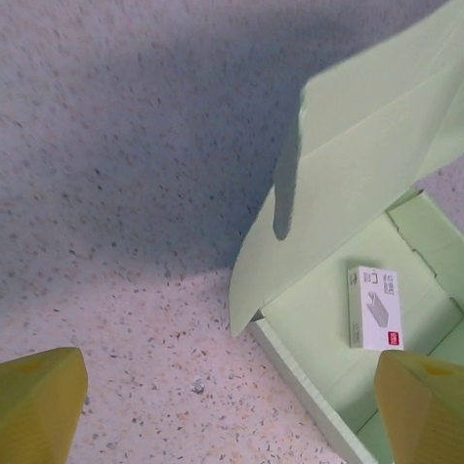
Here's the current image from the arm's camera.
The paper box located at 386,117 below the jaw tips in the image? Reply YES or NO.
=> NO.
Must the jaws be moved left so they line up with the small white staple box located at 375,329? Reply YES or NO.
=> NO
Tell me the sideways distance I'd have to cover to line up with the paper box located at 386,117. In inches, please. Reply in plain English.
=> The lateral offset of the paper box located at 386,117 from the gripper fingertips is 2.6 inches to the right.
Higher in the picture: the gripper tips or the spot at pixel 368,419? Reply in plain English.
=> In the picture, the gripper tips appear higher than the spot at pixel 368,419.
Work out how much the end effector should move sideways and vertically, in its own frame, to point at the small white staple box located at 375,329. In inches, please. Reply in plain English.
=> The in-plane displacement from the gripper axis to the small white staple box located at 375,329 amounts to 3.7 inches to the right and 3.9 inches down.
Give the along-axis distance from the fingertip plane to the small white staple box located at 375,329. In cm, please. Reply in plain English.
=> Along the tool axis, the small white staple box located at 375,329 sits beyond the tool tip by 12.5 centimeters.
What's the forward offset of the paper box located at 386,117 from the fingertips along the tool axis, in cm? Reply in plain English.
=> Ignoring sideways offset, the paper box located at 386,117 is ahead of the fingertips along the gripper's pointing direction by 9.8 centimeters.
